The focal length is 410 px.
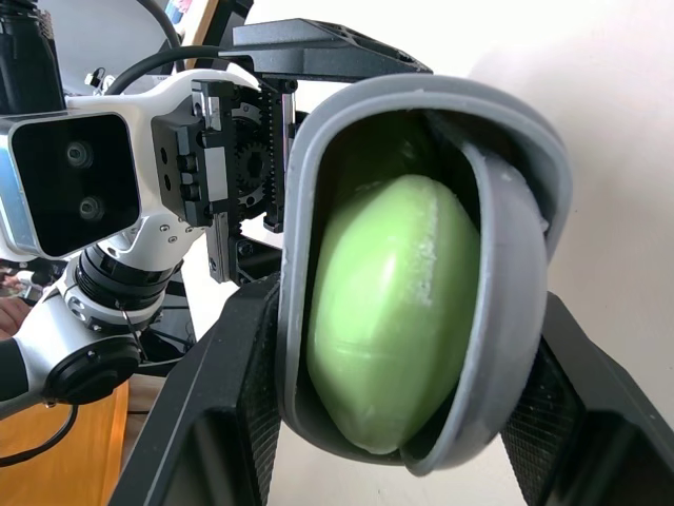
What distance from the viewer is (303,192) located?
0.06 meters

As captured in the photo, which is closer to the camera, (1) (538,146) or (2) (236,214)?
(1) (538,146)

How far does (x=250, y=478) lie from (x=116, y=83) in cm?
19.2

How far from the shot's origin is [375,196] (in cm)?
6.4

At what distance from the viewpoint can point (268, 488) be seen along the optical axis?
6.5 centimetres

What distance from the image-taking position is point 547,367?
0.06 metres

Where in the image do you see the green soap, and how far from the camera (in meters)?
[388,306], 0.056 meters

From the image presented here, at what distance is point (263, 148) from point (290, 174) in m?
0.11

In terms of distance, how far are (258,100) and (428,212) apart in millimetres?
126

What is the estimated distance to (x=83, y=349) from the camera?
0.29 meters

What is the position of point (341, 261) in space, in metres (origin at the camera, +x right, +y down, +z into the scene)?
(0.000, 0.001, 0.062)

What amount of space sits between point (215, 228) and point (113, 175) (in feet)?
0.13

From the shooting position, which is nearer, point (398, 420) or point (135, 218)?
point (398, 420)

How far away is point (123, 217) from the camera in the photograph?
0.15m

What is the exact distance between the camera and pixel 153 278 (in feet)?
0.93

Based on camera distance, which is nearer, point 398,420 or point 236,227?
point 398,420

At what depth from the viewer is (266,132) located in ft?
0.54

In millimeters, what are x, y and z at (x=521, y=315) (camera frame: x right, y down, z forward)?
(25, 8, 56)
